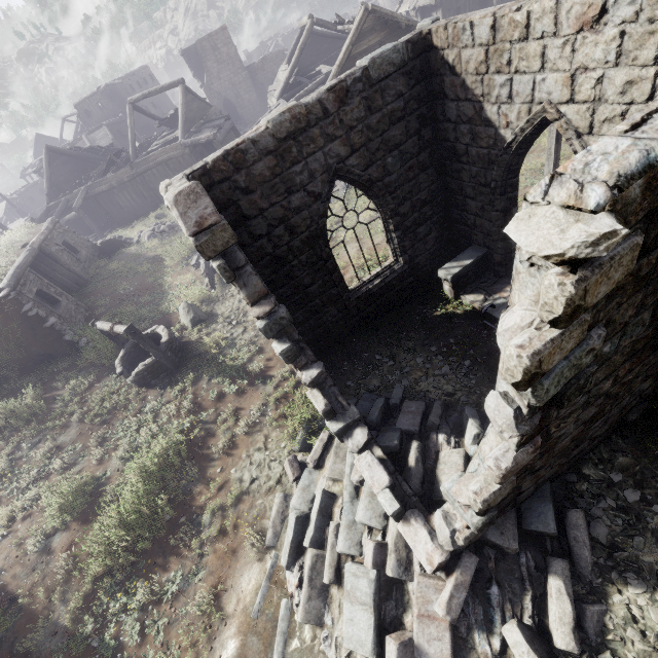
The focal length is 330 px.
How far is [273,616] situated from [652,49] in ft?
29.6

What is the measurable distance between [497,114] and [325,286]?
4.71 metres

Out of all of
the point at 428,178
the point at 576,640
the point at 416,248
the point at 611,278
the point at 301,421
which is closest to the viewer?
the point at 611,278

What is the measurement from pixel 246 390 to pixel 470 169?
771 centimetres

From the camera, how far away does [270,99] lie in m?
26.4

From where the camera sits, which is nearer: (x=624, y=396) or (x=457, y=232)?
(x=624, y=396)

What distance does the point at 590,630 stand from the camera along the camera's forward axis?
383 cm

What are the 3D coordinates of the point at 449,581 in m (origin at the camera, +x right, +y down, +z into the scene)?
(1.51, 3.16, 4.12)

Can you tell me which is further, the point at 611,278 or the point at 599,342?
the point at 599,342

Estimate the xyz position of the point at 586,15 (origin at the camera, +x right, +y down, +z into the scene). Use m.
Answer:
(3.21, -3.90, 4.10)

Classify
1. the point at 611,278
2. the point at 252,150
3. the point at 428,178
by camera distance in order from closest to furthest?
the point at 611,278, the point at 252,150, the point at 428,178

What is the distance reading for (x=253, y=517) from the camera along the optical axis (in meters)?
6.36

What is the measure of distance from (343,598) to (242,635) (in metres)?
1.79

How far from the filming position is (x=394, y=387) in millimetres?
7418

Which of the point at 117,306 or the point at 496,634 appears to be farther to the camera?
the point at 117,306

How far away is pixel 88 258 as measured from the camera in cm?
1750

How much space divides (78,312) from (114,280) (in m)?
2.97

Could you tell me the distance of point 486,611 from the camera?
410 cm

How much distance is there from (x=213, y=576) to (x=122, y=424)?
17.1 feet

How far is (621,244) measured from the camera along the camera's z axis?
6.55 ft

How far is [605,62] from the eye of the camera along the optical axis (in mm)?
4219

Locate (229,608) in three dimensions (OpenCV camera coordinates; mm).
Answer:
(-1616, 4547, 5359)

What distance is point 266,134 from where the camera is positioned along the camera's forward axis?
5.80 m
